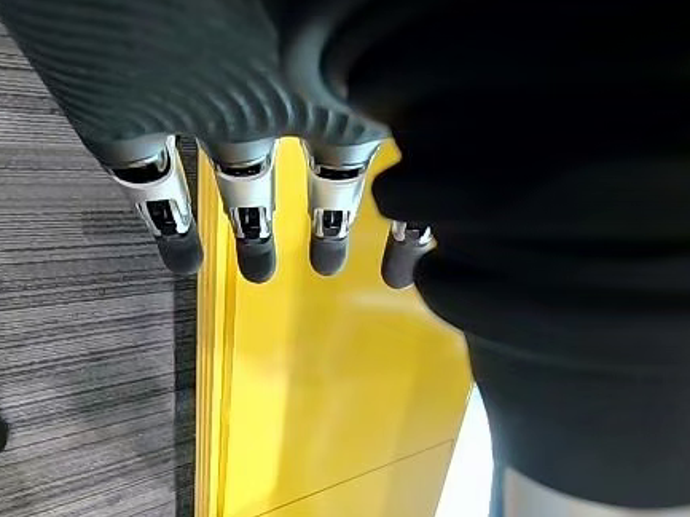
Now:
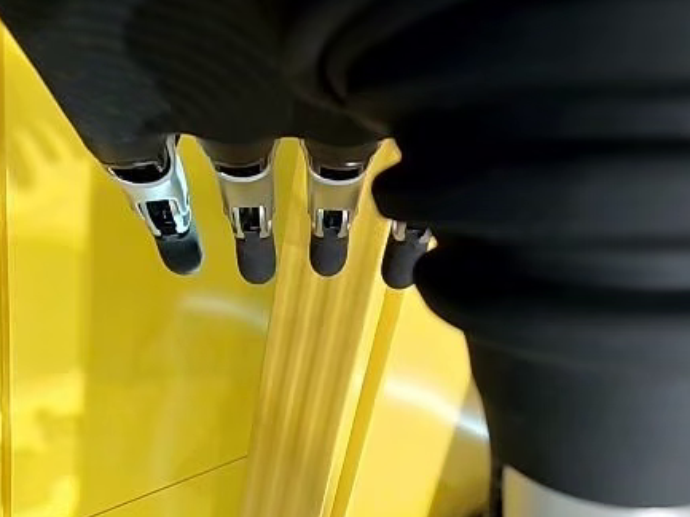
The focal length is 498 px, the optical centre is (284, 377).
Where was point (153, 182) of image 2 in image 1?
on the gripper
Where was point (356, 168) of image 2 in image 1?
on the gripper
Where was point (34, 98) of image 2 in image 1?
hidden
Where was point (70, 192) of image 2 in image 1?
[290, 212]
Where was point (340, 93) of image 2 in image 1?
on the gripper
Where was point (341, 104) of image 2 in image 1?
on the gripper
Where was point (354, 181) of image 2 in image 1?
on the gripper
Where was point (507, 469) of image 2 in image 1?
on the gripper
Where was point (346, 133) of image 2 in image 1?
on the gripper
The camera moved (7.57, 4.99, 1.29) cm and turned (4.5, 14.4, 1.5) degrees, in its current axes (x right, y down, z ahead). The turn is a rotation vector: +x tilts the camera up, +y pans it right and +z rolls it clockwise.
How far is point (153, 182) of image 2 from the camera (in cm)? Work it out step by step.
Match in image 1: it moves with the camera, so can't triangulate
Depth by eye ~ 12.0 cm
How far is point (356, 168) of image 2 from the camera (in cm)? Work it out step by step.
Match in image 1: it moves with the camera, so can't triangulate
Depth by eye ~ 12.6 cm
